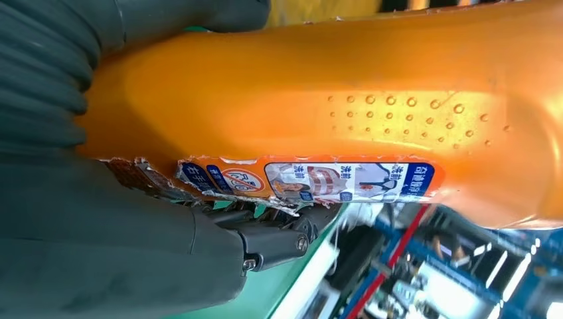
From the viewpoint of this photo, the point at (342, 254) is 34.0 inches away.
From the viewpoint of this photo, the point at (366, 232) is 34.6 inches away.
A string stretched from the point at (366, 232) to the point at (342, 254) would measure 4.0 inches.
